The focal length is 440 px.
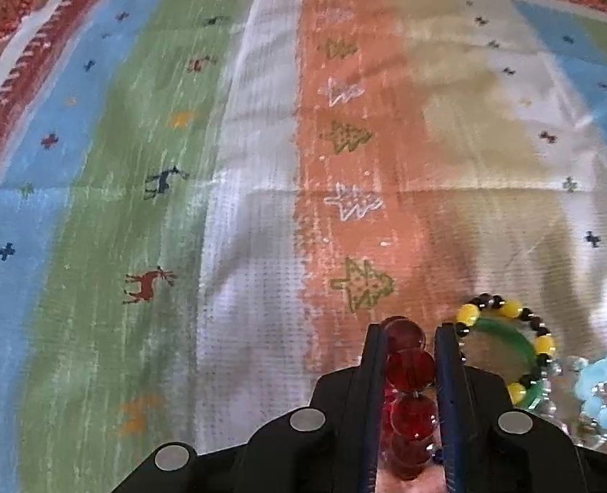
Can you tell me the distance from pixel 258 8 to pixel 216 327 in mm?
390

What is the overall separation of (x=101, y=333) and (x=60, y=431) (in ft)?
0.225

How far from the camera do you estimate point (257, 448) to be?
7.5cm

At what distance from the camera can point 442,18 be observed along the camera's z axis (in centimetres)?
47.8

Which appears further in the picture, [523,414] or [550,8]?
[550,8]

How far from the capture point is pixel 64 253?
28.6 centimetres

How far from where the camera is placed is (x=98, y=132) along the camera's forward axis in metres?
0.353

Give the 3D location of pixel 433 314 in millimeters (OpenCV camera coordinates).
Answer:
(82, 44, 270)

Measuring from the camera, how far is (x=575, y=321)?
0.855 feet

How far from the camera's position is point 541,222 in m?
0.306

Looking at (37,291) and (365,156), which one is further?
(365,156)

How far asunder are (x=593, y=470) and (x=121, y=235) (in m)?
0.302

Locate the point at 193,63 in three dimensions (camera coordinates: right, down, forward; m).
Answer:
(-0.120, -0.180, 0.410)

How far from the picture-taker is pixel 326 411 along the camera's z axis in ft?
0.291

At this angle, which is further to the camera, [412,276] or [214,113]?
[214,113]

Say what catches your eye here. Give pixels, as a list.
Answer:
- red bead bracelet (408, 401)

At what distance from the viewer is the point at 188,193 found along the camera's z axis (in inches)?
12.43

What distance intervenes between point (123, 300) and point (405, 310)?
0.183m
